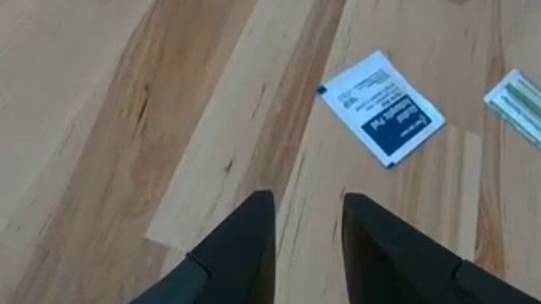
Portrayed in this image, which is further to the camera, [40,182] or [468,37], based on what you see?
[468,37]

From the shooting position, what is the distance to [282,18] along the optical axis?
26.0cm

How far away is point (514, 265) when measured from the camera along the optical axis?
228 millimetres

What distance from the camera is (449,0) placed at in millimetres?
308

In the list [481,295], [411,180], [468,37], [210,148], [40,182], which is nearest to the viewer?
[481,295]

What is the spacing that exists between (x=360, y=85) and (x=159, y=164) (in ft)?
0.355

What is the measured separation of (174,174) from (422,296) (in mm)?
147

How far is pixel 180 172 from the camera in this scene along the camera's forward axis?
0.668 feet

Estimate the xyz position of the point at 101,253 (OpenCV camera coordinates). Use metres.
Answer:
(-0.059, 0.035, 0.180)

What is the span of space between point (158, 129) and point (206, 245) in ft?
0.452

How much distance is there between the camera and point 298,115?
0.767ft

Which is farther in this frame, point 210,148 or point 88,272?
point 210,148

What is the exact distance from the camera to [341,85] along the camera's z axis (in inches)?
9.83

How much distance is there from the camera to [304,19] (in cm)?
26.4

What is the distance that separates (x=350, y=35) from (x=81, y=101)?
0.140 meters

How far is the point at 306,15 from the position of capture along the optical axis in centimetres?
26.7

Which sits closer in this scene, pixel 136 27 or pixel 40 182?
pixel 40 182

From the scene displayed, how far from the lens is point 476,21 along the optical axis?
12.04 inches

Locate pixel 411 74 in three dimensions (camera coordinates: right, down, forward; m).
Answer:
(0.073, -0.041, 0.267)

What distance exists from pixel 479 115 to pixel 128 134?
0.583 ft

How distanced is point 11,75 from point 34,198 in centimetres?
5.4

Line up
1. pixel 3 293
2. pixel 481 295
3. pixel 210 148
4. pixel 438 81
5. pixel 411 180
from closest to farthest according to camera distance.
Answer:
1. pixel 481 295
2. pixel 3 293
3. pixel 210 148
4. pixel 411 180
5. pixel 438 81

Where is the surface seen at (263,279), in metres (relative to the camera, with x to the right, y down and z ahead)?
(-0.001, 0.017, 0.071)
